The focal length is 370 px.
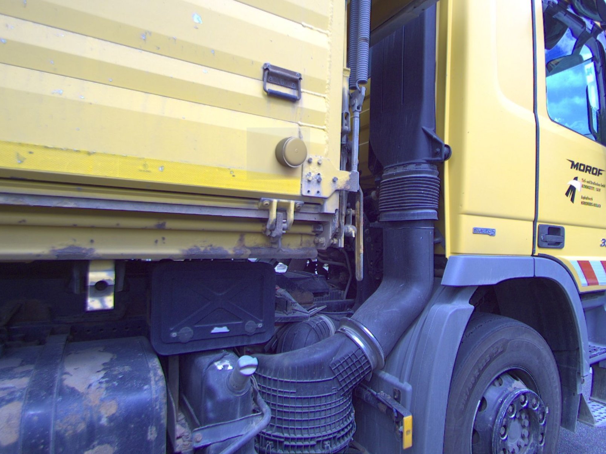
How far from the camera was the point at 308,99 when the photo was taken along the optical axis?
1226mm

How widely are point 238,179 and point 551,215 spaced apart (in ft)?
5.43

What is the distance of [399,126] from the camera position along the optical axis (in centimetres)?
171

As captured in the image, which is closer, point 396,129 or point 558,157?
point 396,129

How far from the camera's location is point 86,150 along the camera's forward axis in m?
1.19

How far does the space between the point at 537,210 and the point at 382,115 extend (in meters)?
0.94

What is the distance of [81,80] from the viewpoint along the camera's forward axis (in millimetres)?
1184

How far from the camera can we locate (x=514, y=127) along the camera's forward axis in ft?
5.42

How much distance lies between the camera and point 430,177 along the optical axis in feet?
5.12

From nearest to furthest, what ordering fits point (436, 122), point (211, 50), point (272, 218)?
point (211, 50) → point (272, 218) → point (436, 122)

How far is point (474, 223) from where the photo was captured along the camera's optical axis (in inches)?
66.2

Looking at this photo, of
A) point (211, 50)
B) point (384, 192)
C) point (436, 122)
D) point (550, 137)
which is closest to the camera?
point (211, 50)

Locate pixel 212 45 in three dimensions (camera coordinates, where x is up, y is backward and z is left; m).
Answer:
(0.50, -1.08, 0.26)

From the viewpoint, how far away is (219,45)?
1.07 m

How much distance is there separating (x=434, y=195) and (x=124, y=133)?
1.25 metres

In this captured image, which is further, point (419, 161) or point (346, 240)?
point (346, 240)

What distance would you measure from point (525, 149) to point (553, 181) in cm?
27

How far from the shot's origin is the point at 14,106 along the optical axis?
108 cm

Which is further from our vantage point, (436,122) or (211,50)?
(436,122)

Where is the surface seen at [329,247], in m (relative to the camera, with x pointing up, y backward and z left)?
(-0.15, -2.69, -0.20)

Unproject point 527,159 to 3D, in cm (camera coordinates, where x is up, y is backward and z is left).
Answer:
(31, -174, -107)

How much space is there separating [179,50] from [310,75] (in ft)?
1.34

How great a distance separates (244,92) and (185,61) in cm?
18
